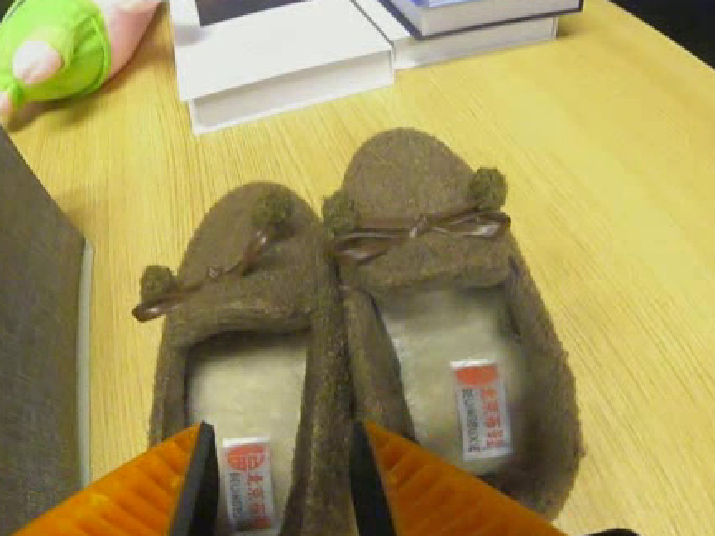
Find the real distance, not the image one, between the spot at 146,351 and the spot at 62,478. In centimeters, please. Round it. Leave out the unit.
9
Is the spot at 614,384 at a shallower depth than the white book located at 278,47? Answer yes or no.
Yes
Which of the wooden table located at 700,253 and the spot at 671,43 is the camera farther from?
spot at 671,43
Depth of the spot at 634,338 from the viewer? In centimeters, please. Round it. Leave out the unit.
25
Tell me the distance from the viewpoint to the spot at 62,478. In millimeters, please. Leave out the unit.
203
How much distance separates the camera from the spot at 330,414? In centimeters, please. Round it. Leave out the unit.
16
